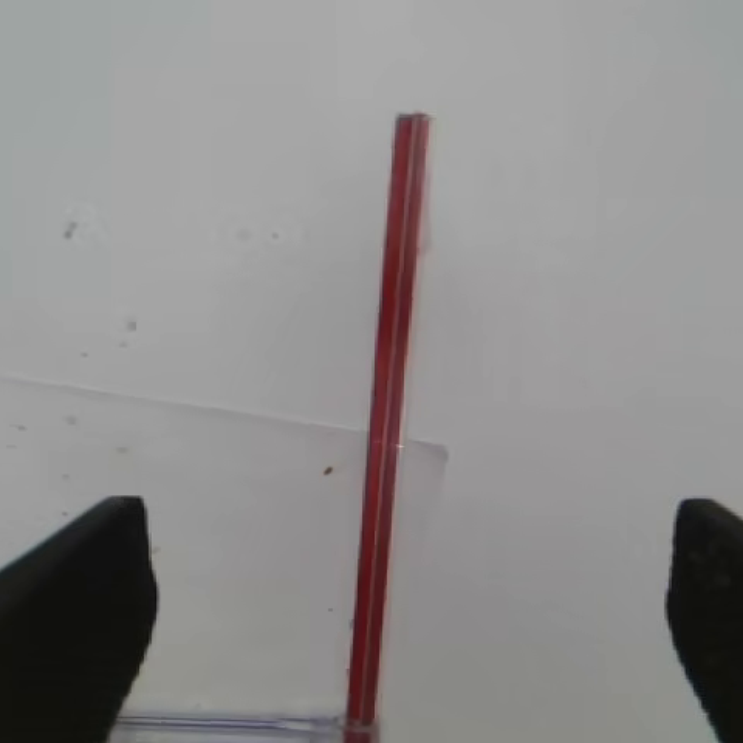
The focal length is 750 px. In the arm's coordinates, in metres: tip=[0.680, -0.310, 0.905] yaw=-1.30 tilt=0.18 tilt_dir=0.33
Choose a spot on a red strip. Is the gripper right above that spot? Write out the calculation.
Red strip: at (390, 420)
Where the gripper would land: (414, 367)
Gap right in the picture ≈ -0.008 m
Gap up in the picture ≈ -0.018 m
Picture right, in the arm's axes = (cos(yaw), sin(yaw)) = (cos(-1.30), sin(-1.30)) = (0.267, -0.964)
Picture up, in the arm's axes = (-sin(yaw), cos(yaw)) = (0.964, 0.267)
Move = gap right × picture right + gap up × picture up = -0.008 × (0.267, -0.964) + (-0.018) × (0.964, 0.267) = (-0.019, 0.003) m
New position = tip + move = (0.680, -0.310) + (-0.019, 0.003) = (0.661, -0.307) m
Distance to move = √((-0.019)² + 0.003²) = 0.019 m
Lined up (within 0.02 m)? 0.019 < 0.02, so yes
